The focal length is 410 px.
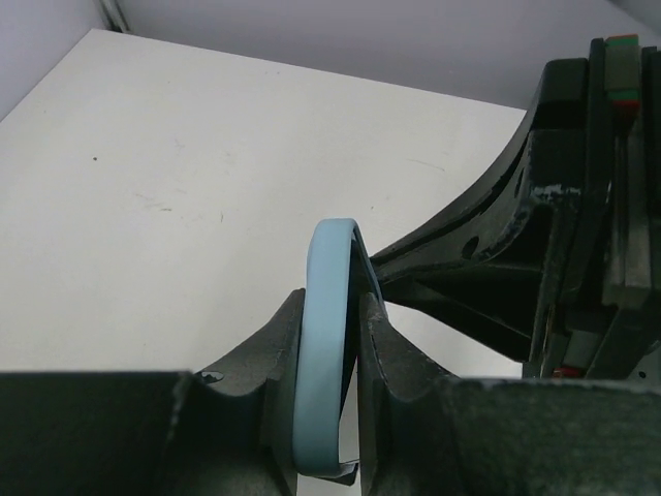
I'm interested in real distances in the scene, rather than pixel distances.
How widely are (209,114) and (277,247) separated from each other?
21.0 centimetres

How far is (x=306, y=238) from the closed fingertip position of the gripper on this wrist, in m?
0.278

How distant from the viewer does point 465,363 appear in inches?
14.43

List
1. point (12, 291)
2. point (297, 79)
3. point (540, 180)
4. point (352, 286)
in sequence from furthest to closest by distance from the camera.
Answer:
point (297, 79)
point (12, 291)
point (352, 286)
point (540, 180)

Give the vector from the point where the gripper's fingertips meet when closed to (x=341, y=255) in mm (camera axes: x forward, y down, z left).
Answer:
(-29, -17, -4)

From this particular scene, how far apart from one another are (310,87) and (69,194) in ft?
1.027

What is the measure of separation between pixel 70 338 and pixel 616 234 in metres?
0.435

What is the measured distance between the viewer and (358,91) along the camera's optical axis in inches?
20.23

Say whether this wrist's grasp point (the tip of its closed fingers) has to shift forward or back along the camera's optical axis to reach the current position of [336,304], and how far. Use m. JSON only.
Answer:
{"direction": "back", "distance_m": 0.036}

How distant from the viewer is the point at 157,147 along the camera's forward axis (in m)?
0.480

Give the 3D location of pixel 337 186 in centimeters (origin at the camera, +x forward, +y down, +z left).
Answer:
(45.1, -7.6, -0.4)

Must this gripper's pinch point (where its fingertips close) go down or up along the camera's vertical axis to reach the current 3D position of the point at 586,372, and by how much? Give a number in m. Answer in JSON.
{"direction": "down", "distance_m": 0.020}

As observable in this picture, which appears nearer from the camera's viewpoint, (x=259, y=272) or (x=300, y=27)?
(x=259, y=272)

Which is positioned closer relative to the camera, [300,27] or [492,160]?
[492,160]

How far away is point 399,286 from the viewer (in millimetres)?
169

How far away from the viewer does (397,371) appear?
78 millimetres

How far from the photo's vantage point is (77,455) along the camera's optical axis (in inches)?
1.20

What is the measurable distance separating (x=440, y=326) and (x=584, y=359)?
10.21 inches

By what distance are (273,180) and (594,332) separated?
385 millimetres

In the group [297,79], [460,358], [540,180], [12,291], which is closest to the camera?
[540,180]

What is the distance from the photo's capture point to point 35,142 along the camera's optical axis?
48.7 cm

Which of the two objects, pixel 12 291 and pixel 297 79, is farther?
pixel 297 79

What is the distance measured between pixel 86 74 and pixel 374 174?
414 mm

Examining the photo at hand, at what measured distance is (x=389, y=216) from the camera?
0.433m

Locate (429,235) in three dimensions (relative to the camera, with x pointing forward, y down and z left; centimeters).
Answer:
(16.3, -0.8, -3.9)

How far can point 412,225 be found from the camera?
427mm

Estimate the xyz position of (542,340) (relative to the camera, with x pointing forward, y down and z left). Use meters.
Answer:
(0.132, 0.028, -0.069)
